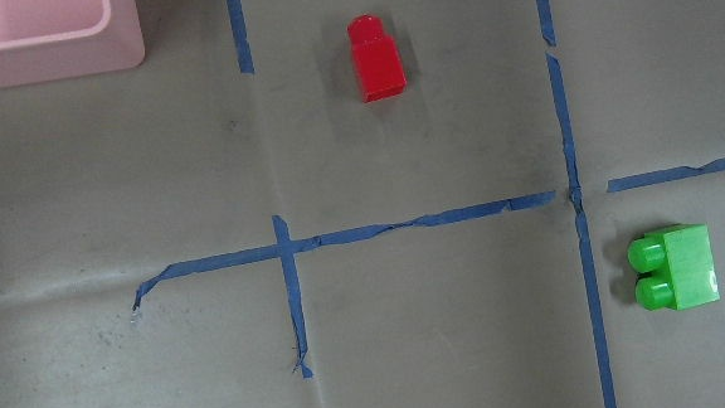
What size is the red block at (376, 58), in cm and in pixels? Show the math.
Actual span ≈ 6.0 cm
Endpoints: (365, 16), (386, 96)
Span in pixels = sqrt((386 - 365)^2 + (96 - 16)^2) = 83 px
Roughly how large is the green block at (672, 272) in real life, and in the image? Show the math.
Actual span ≈ 6.4 cm
Endpoints: (665, 228), (679, 309)
Span in pixels = sqrt((679 - 665)^2 + (309 - 228)^2) = 82 px
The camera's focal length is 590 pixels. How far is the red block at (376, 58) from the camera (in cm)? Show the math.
Depth = focal length * actual span / span in pixels = 590 * 6.0 / 83 = 42.7 cm
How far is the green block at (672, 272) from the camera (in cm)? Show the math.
Depth = focal length * actual span / span in pixels = 590 * 6.4 / 82 = 46.0 cm
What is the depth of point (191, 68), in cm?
43.5
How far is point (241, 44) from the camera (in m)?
0.439
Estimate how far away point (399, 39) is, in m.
0.455
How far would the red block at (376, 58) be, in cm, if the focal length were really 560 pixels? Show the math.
Depth = focal length * actual span / span in pixels = 560 * 6.0 / 83 = 40.5 cm
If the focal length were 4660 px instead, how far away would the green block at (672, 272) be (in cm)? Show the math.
Depth = focal length * actual span / span in pixels = 4660 * 6.4 / 82 = 363.7 cm
